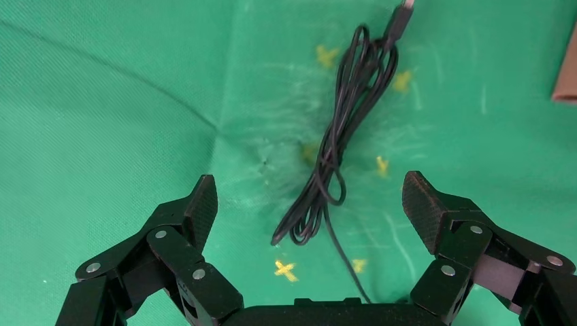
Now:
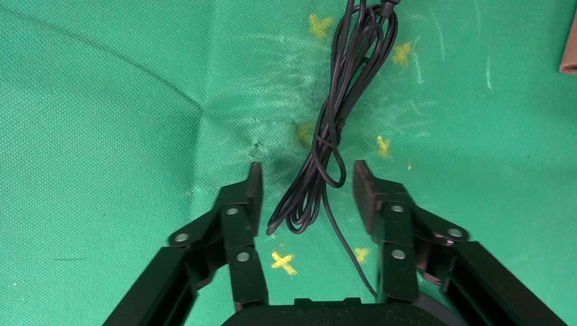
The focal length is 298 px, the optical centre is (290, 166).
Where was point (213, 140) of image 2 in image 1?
[226, 158]
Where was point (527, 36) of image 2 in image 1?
[521, 66]
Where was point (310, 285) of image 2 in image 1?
[310, 292]
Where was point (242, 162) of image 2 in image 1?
[252, 178]
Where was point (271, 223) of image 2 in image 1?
[276, 235]
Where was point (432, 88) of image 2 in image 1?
[430, 113]
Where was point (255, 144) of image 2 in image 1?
[264, 162]
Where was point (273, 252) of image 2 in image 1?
[277, 261]
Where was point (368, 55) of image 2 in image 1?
[370, 83]
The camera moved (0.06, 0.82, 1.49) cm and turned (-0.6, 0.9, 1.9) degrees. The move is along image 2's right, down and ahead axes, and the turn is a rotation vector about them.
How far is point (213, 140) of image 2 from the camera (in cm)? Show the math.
In image 1: (226, 158)
Lens distortion: small
With the camera's turn undone = (226, 158) rotated by (0.6, -0.9, -1.9) degrees = (221, 157)
Parallax in y = 157 − 140 = 17 px
Pixels from centre = 157 − 166 = -9 px
Depth = (focal length × move down − pixels from centre × move ahead) / parallax = (298 × 0.82 − (-9) × 1.49) / 17 = (244.36 − (-13.41)) / 17 = 257.77 / 17 = 15.2 cm
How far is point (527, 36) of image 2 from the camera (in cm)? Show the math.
In image 1: (521, 66)
Lens distortion: small
With the camera's turn undone = (521, 66) rotated by (0.6, -0.9, -1.9) degrees = (511, 56)
Parallax in y = 56 − 36 = 20 px
Pixels from centre = 56 − 166 = -110 px
Depth = (focal length × move down − pixels from centre × move ahead) / parallax = (298 × 0.82 − (-110) × 1.49) / 20 = (244.36 − (-163.9)) / 20 = 408.26 / 20 = 20.4 cm
